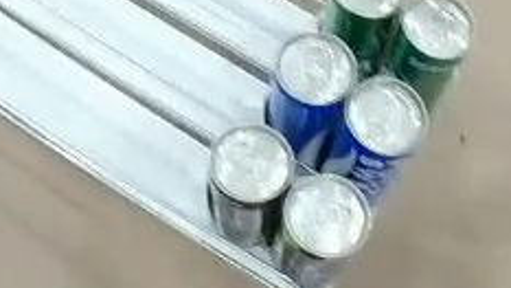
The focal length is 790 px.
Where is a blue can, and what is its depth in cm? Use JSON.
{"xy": [312, 80], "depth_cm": 49.3}
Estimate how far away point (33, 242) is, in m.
0.565
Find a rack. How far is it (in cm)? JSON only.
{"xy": [123, 42], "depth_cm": 63.6}
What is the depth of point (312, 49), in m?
0.502
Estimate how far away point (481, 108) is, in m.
0.663
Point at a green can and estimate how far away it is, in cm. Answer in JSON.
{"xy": [430, 42], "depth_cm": 51.4}
